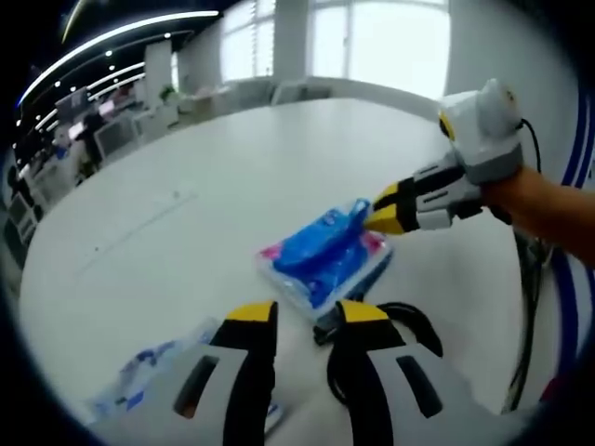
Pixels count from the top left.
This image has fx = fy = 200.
For this image, determine the depth of point 319,261.
a: 61 mm
b: 182 mm
c: 314 mm
d: 105 mm
b: 182 mm
How far into the scene is point 186,281, counting from the camera?
a: 1572 mm
b: 771 mm
c: 378 mm
d: 185 mm
d: 185 mm
Given 300 mm, is point 354,271 nearer the camera than that?
a: No
b: Yes
b: Yes
